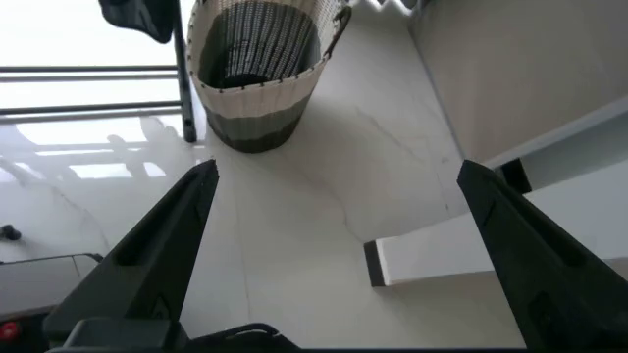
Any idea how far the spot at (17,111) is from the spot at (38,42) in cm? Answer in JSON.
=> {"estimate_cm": 25.4}
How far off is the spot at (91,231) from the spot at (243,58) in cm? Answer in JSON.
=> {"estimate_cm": 73.2}
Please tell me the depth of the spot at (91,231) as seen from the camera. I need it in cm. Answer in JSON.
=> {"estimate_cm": 88.6}
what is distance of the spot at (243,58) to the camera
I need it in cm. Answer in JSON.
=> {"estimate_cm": 112.5}
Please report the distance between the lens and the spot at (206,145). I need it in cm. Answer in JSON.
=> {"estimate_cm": 109.1}
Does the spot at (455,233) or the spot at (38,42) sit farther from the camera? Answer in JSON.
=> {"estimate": "spot at (38,42)"}
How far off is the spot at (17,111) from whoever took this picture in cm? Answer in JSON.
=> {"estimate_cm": 93.0}
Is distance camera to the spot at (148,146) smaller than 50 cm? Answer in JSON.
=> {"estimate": false}
